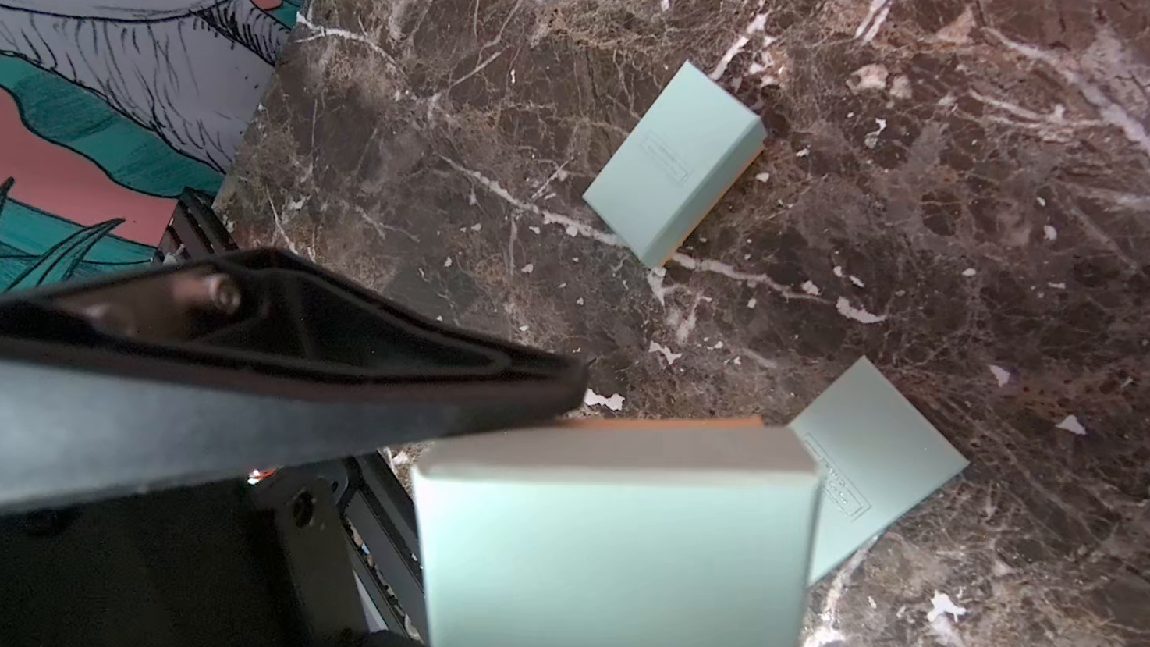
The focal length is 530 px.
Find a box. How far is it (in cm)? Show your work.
Position in the image: (693, 143)
Edge pixels: (630, 134), (716, 202)
Apparent span = sqrt((716 - 630)^2 + (202 - 134)^2) = 110 px
Actual span ≈ 5.5 cm
Distance = focal length * actual span / apparent span = 530 * 5.5 / 110 = 26.5 cm
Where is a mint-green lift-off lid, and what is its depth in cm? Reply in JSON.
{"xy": [886, 458], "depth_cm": 20.1}
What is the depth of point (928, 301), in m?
0.224
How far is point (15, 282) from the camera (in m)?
0.508
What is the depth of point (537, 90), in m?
0.340
